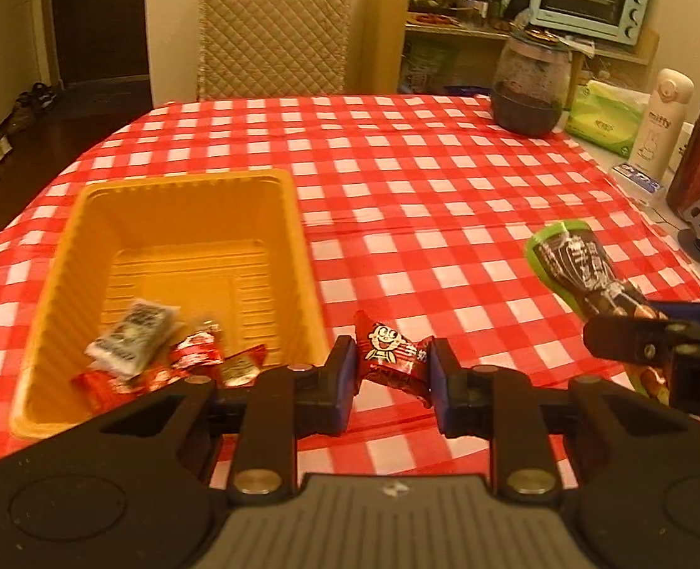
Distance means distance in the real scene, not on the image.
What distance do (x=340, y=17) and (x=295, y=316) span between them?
1138 mm

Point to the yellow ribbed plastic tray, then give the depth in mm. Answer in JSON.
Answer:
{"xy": [93, 238], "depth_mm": 394}

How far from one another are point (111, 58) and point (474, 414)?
11.213 ft

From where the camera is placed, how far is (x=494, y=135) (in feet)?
2.284

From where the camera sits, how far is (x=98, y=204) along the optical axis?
0.408 meters

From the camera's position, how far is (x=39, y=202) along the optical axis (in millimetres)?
491

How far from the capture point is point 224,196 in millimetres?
441

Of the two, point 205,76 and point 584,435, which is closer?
point 584,435

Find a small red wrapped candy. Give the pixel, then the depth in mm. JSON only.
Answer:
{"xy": [393, 352], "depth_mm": 148}

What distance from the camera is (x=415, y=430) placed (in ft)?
1.072

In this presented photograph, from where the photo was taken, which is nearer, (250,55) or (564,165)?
(564,165)

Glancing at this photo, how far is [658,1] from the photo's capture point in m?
1.079

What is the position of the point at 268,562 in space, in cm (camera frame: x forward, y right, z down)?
(4.9, -1.0, 3.4)

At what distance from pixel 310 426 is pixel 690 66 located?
1.562 m

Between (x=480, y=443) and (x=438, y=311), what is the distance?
0.445 ft

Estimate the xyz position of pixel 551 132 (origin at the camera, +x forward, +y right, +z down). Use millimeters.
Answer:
(729, 350, -262)

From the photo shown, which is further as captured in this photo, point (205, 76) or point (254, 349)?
point (205, 76)

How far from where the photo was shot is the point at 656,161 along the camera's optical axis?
606mm

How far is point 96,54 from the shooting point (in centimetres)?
260.4
